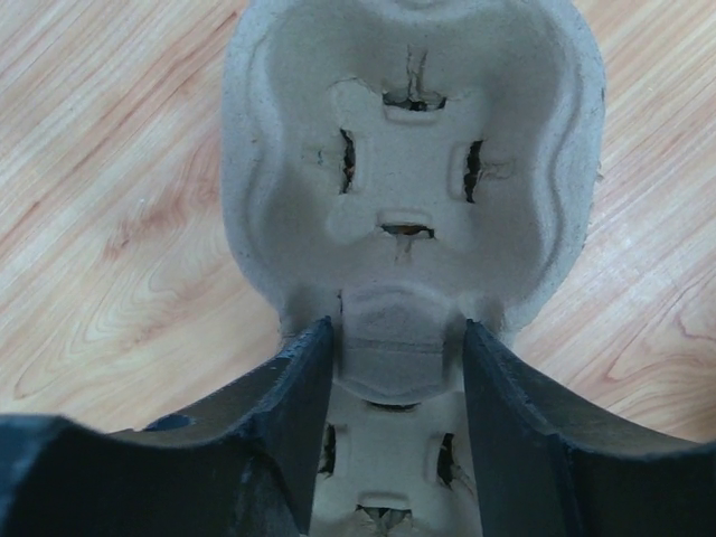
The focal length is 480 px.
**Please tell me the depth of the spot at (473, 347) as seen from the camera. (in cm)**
roughly 12.6 cm

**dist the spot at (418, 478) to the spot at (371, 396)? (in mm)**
roughly 59 mm

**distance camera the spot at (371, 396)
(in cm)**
roughly 15.3 cm

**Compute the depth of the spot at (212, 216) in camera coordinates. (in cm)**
roughly 22.5 cm

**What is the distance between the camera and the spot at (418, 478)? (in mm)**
roughly 189 mm

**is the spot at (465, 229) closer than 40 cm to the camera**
yes

